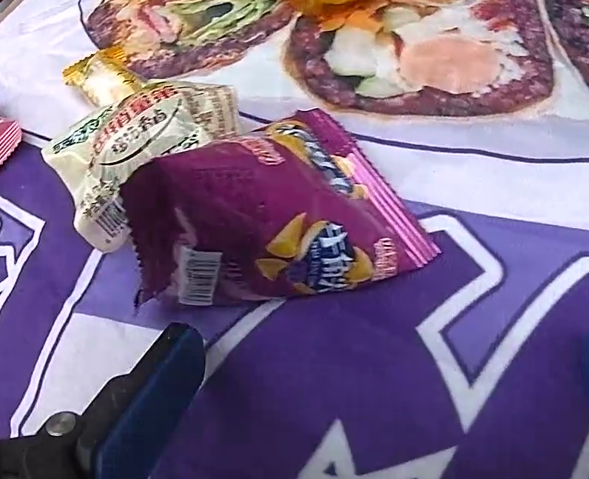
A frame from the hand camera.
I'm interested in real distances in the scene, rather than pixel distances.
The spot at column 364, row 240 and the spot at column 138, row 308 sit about 7.6 centimetres from each other.
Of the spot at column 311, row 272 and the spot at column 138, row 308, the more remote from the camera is the spot at column 138, row 308.
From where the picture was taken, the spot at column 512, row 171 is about 13.4 centimetres away.
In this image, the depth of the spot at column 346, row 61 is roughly 17.4 centimetres.
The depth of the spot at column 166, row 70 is 19.7 centimetres.
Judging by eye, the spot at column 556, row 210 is 12.4 centimetres from the camera.
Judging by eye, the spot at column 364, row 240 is 11.5 centimetres from the camera.
